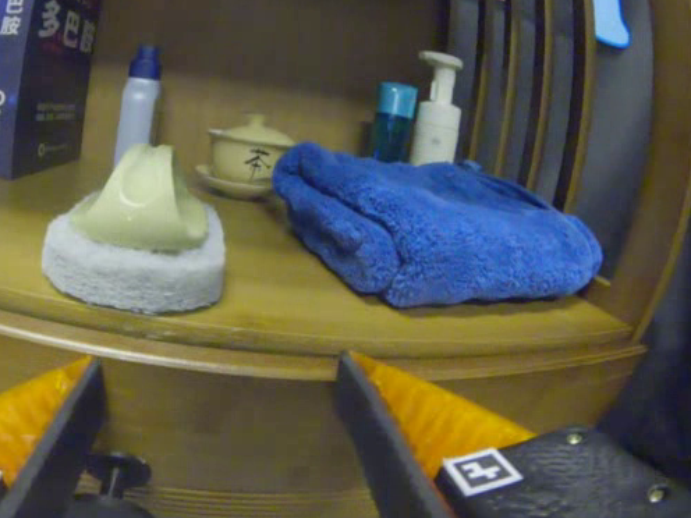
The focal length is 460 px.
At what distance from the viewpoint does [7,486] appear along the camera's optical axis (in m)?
0.064

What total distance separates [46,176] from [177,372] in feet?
0.950

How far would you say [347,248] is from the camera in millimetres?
219

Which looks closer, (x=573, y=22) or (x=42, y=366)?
(x=42, y=366)

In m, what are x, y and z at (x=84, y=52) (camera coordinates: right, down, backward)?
(-0.253, -0.237, -0.356)

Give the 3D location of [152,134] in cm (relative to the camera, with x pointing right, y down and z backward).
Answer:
(-16.5, -12.3, -35.5)

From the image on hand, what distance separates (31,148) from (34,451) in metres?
0.329

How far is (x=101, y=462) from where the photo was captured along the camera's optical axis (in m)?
0.138

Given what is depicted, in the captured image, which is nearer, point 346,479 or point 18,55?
point 346,479

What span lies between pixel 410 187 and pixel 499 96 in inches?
9.18

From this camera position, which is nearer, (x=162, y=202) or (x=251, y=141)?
(x=162, y=202)

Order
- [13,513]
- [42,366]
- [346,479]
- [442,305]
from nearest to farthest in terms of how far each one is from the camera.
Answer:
[13,513]
[42,366]
[346,479]
[442,305]

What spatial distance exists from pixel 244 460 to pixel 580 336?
7.04 inches

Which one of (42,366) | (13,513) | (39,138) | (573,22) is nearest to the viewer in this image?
(13,513)

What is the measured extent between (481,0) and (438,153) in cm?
19.6

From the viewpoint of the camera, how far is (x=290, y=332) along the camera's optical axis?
0.548 feet

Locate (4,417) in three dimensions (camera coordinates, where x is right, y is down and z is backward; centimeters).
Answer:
(-8.3, 5.3, -8.9)

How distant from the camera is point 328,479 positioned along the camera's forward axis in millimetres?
174

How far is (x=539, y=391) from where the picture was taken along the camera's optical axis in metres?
0.201

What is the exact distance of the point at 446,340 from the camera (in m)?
0.191

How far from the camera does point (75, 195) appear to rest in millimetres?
274

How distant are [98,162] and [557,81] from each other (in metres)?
0.455

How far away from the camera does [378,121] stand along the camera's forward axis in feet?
1.405
